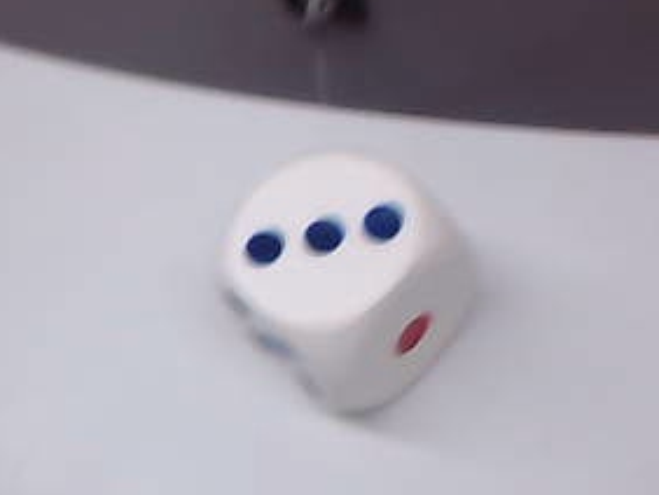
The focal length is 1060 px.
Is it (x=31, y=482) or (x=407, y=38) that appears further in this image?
(x=407, y=38)

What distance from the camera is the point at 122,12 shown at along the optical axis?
1.199 meters

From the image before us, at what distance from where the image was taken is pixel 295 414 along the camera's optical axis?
47.8 centimetres

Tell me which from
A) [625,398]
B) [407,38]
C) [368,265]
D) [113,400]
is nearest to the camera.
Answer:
[368,265]

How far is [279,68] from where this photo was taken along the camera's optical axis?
118.7 centimetres

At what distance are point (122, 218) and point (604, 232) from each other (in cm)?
24.1

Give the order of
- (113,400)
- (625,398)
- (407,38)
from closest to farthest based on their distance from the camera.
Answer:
1. (625,398)
2. (113,400)
3. (407,38)

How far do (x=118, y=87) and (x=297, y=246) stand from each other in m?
0.223

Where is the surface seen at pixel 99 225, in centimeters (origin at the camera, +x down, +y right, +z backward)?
(-1.2, -12.1, -55.2)

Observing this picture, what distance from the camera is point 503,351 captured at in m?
0.474

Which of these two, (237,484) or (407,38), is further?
(407,38)

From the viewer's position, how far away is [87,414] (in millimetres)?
498

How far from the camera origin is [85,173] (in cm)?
57.1

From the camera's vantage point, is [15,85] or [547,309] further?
[15,85]

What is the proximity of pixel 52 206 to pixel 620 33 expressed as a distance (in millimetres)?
581

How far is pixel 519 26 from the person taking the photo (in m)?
0.991

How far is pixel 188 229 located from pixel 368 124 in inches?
4.22

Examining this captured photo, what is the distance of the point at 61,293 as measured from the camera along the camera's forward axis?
1.759 ft

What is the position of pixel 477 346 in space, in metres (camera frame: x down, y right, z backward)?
(0.044, 0.066, -0.478)

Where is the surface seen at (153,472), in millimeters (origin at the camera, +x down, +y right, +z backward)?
(103, -80, -477)

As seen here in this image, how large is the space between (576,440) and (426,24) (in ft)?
2.147

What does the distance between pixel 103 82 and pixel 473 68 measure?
0.543 metres

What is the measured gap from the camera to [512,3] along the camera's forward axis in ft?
3.167
